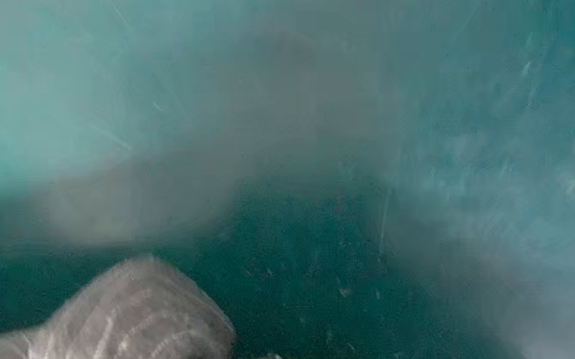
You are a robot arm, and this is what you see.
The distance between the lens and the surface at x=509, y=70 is 17.6 cm.
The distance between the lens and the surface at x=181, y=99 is 20.6 cm.
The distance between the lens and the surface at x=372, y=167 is 19.3 cm.
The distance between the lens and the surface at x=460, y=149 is 18.5 cm.
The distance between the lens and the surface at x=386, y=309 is 20.4 cm.
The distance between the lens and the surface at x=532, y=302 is 19.0 cm.
